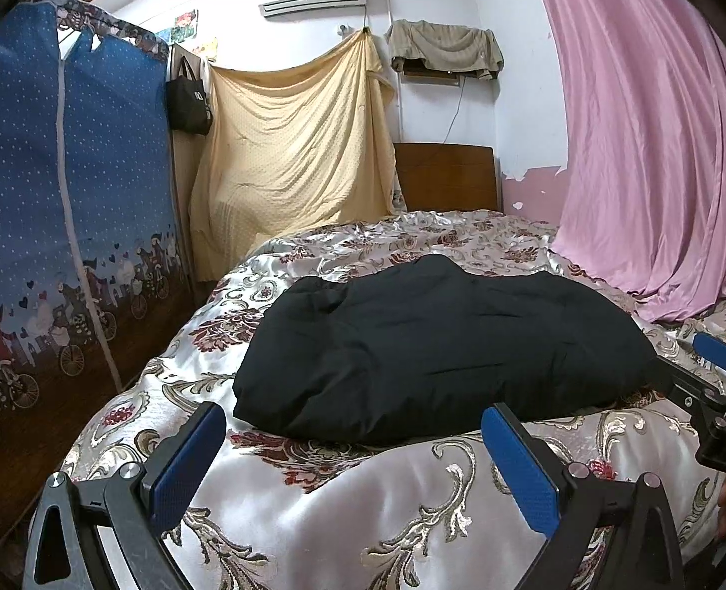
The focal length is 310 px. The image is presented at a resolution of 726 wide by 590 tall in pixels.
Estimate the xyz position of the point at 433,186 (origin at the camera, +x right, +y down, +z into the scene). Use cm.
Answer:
(46.0, -71.5, 189.6)

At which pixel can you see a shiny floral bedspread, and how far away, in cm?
[359, 519], 13.7 cm

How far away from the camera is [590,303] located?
1.197 ft

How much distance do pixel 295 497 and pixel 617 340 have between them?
40.4 centimetres

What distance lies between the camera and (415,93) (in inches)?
69.89

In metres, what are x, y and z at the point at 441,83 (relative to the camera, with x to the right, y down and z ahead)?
(0.552, -1.490, 1.740)

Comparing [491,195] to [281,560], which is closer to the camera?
[281,560]

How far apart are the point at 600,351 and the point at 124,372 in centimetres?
117.9

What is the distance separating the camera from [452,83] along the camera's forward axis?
1.731 metres

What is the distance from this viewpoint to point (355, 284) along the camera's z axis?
415 millimetres

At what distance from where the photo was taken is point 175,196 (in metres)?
1.284

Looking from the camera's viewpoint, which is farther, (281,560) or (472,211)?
(472,211)

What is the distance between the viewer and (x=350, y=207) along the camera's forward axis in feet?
5.127

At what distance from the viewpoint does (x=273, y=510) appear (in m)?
0.136

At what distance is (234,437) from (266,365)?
0.074 m

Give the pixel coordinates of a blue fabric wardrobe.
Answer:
(58,218)

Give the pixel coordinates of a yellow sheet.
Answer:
(298, 142)

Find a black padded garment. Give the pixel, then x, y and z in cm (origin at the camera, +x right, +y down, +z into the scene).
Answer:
(435, 349), at (6.7, 4.9, 27.6)

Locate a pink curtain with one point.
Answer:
(659, 142)

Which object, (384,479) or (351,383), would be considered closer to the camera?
(384,479)

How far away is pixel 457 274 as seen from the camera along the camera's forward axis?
38.3 centimetres

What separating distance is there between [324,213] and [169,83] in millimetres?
1084
